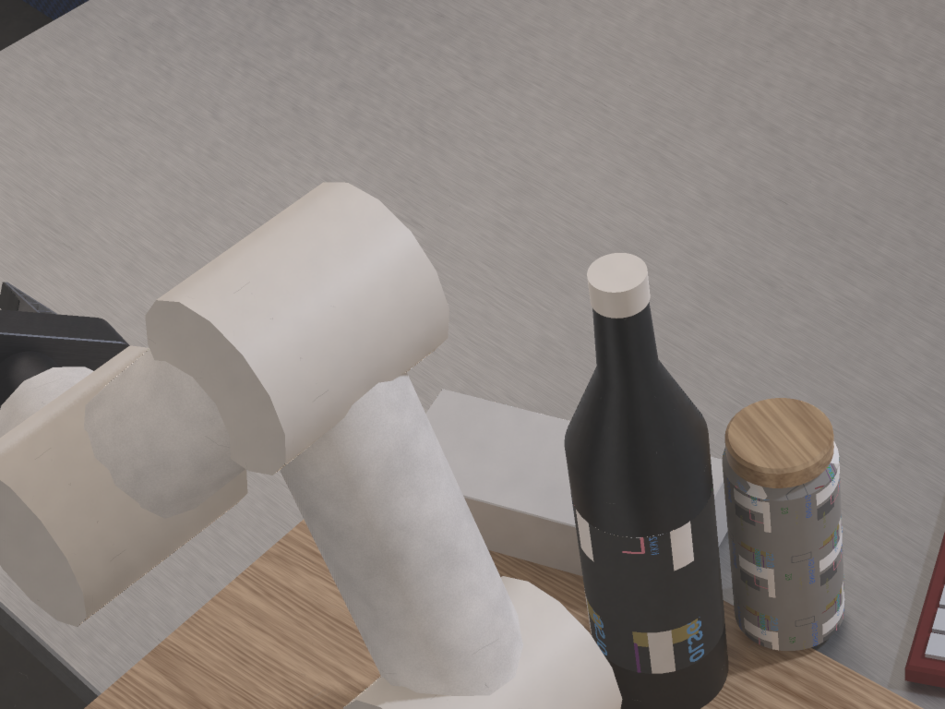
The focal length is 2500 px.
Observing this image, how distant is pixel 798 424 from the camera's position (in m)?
1.355

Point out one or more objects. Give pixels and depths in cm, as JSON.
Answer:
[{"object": "jar", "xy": [784, 523], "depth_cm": 135.5}]

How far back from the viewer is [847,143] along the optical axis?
69.64 inches

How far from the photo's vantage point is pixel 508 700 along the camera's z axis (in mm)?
1239

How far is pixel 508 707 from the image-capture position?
1.238 m

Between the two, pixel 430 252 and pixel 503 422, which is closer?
pixel 503 422

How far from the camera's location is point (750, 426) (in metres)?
1.359

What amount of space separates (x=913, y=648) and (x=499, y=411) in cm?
30.1

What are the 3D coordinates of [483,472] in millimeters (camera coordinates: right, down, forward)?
(6, 71, 1509)

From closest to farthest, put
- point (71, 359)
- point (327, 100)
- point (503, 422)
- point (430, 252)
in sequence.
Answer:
point (71, 359), point (503, 422), point (430, 252), point (327, 100)

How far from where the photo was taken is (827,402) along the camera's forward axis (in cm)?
158.0

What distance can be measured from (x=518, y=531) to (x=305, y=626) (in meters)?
0.139

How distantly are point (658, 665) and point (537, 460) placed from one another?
0.183 metres

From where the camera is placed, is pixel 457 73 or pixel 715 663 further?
pixel 457 73

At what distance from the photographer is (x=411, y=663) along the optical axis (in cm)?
122.9

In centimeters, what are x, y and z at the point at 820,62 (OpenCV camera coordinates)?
(25.7, -21.6, 184.3)

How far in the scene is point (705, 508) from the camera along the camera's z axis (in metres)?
1.320

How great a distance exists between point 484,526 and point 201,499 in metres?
0.316
